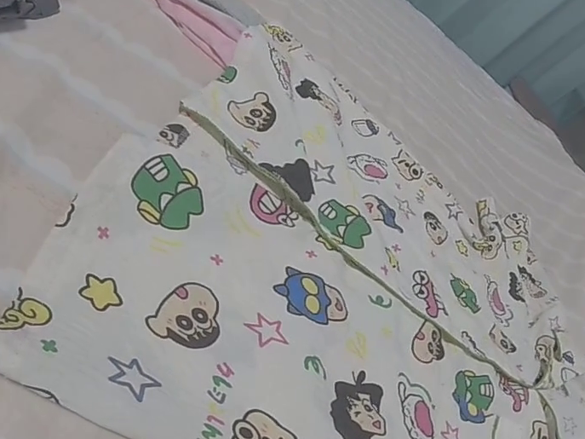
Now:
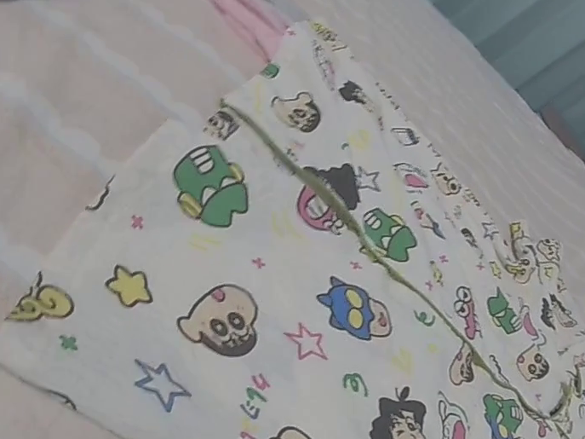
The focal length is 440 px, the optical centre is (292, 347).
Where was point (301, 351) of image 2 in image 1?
[262, 339]
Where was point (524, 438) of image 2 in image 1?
[498, 414]
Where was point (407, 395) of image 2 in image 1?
[363, 378]
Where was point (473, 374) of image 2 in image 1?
[444, 351]
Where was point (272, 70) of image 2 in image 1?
[228, 74]
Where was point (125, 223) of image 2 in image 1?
[92, 235]
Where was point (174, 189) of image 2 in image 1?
[133, 199]
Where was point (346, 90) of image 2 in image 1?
[302, 88]
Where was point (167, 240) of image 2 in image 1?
[131, 247]
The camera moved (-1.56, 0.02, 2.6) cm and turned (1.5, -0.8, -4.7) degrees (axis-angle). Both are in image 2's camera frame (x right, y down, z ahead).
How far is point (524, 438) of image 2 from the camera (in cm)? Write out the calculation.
In image 1: (498, 414)
Lens distortion: too large to triangulate
Depth ≈ 36.4 cm
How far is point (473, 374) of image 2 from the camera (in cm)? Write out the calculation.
In image 1: (444, 351)
Lens distortion: too large to triangulate
Depth ≈ 35.0 cm
